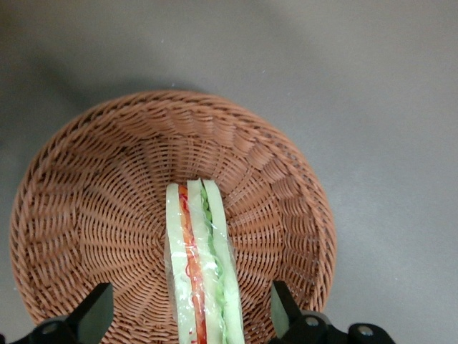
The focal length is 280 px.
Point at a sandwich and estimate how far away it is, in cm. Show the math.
Position in the image: (204, 283)
Edges: (171, 268), (233, 259)
Size in pixels = √((233 - 171)² + (268 - 259)²) = 63 px
Physical size ≈ 4.9 cm
Depth = focal length × physical size / size in pixels = 280 × 4.9 / 63 = 21.8 cm
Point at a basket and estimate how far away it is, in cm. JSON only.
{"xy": [88, 218], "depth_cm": 28.3}
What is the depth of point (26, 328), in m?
0.319
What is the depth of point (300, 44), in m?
0.272
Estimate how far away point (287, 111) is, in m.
0.281
